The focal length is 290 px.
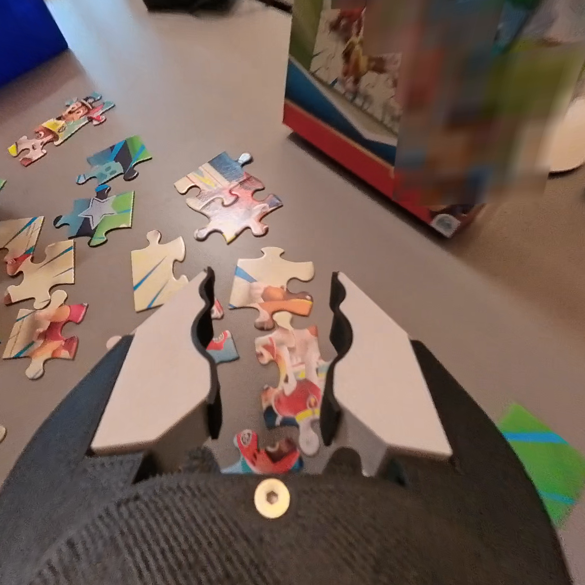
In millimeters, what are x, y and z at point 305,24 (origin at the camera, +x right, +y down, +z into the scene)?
(8, -188, 208)

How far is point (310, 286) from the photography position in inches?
8.41

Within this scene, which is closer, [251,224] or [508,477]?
[508,477]

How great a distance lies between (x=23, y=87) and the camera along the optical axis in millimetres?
347

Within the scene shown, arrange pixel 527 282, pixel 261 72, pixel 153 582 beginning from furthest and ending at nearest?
1. pixel 261 72
2. pixel 527 282
3. pixel 153 582

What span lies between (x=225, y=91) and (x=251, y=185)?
0.141 meters

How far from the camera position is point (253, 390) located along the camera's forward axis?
18.5cm

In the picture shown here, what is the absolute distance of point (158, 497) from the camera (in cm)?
4.8

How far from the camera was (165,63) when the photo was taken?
34.5cm

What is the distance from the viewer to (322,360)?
7.50 inches

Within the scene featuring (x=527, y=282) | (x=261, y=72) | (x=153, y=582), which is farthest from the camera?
(x=261, y=72)

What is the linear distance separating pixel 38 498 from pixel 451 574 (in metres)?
0.070

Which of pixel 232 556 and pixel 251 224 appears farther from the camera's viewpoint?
pixel 251 224

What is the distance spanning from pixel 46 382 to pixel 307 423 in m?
0.186

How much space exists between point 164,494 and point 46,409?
0.677 feet

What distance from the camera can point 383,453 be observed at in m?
0.064

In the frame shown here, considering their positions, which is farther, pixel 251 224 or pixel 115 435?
pixel 251 224

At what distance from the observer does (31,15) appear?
332mm

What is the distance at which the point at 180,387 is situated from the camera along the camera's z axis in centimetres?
7.2

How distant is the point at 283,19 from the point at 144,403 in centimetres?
47.2

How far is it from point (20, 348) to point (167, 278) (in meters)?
0.120

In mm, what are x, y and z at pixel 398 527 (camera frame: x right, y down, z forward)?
(17, 38, 47)

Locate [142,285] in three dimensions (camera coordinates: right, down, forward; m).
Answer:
(-0.119, -0.005, 0.220)
